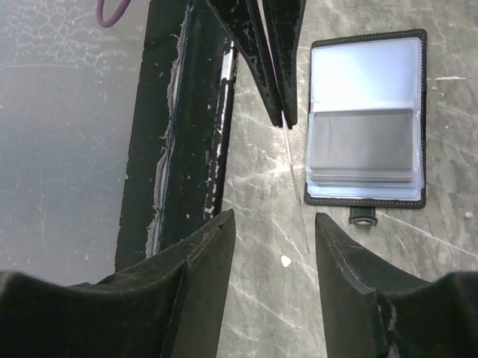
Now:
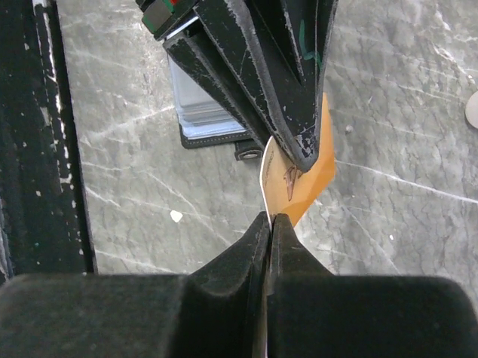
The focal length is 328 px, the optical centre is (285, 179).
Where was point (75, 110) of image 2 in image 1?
[229, 157]
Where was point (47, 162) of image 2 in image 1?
[199, 193]
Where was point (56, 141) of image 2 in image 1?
[209, 178]
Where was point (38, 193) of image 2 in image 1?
[188, 216]
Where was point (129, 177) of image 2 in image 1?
[255, 218]
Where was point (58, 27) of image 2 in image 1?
[232, 95]
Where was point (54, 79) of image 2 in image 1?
[220, 132]
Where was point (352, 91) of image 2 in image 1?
[477, 178]
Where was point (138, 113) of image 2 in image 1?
[274, 167]
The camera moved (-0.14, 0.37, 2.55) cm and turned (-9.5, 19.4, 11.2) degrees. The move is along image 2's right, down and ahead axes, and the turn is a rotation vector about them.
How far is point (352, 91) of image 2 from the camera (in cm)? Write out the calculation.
In image 1: (477, 178)
Lens distortion: small
Without the rotation = (477, 178) rotated by (9.5, -19.4, -11.2) degrees = (343, 103)
Shift in y = 103 − 91 = 12 px
Pixels from centre = 103 − 179 = -76 px
Depth = (focal length × move down − pixels from centre × move ahead) ÷ shift = (328 × 0.37 − (-76) × 2.55) ÷ 12 = (121.36 − (-193.8)) ÷ 12 = 315.16 ÷ 12 = 26.3 cm
